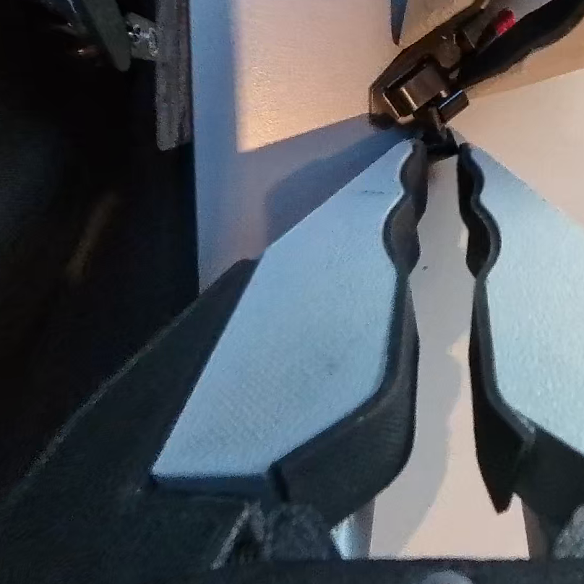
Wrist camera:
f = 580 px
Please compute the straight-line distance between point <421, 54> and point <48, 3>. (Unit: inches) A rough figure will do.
3in
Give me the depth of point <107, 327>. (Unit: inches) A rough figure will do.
7in
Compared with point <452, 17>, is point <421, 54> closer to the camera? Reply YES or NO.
NO
